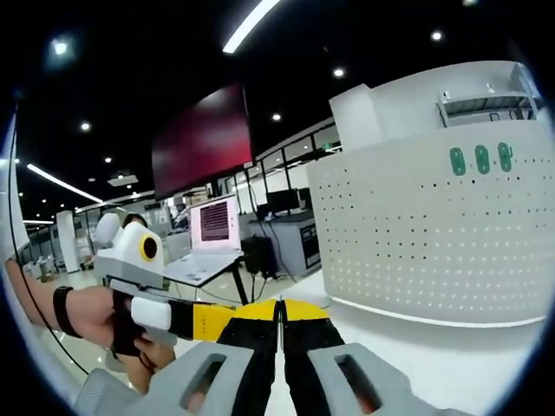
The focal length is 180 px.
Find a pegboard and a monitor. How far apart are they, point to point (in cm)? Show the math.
Pegboard: at (425, 243), depth ~ 24.9 cm
Monitor: at (282, 199), depth ~ 299.6 cm
Gap in the image plane ~ 36.8 cm
Depth gap = 299.6 - 24.9 = 274.7 cm
Distance = sqrt(gap in the image plane**2 + depth gap**2) = sqrt(36.8**2 + 274.7**2) = 277.2 cm
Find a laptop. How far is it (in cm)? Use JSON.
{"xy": [214, 217], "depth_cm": 76.5}
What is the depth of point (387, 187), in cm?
29.5
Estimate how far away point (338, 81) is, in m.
2.442
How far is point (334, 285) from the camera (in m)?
0.445
